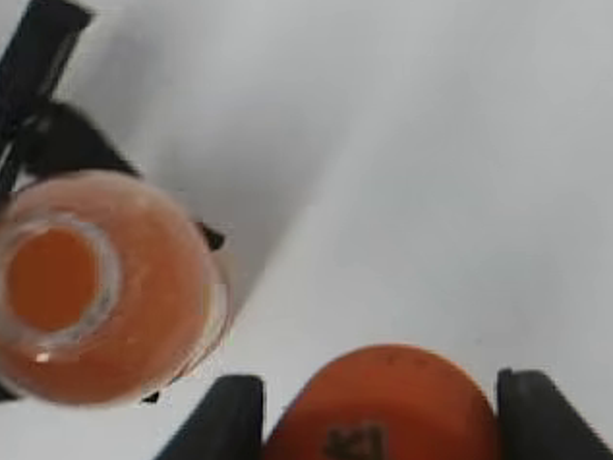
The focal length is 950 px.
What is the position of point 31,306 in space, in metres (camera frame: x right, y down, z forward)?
(-0.053, 0.015, 0.190)

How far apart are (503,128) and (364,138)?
66mm

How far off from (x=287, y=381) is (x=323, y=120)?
121mm

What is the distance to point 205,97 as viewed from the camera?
1.441 feet

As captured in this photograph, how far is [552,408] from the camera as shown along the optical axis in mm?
103

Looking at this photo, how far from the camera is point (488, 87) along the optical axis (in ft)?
1.459

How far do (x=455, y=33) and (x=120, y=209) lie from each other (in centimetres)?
27.3

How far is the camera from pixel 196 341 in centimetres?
24.6

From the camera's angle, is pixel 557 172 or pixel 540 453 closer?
pixel 540 453

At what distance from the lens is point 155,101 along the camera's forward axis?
0.438 m

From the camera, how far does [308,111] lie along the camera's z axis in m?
0.440

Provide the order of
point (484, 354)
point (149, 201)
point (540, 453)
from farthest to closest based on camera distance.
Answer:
point (484, 354) > point (149, 201) > point (540, 453)

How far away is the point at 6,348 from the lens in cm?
19.6

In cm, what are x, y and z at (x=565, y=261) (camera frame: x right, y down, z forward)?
(12.1, 1.5, 43.6)

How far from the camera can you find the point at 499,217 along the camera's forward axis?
438mm

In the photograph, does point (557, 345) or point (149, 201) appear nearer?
point (149, 201)

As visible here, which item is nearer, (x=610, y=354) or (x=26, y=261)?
(x=26, y=261)

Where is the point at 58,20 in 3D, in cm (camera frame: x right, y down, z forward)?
(-7.9, -6.7, 31.5)

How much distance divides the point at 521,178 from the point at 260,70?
131mm

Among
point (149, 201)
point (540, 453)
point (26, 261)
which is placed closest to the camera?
point (540, 453)

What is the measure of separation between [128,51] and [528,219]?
0.199 meters

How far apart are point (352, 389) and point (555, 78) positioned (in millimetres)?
372

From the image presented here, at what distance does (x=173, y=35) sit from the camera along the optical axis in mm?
442
